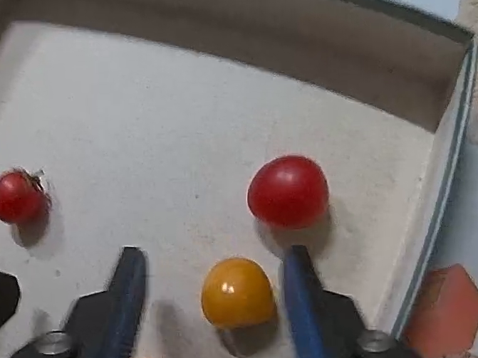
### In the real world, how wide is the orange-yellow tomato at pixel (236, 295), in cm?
2.1

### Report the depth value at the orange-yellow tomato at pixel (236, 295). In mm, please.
119

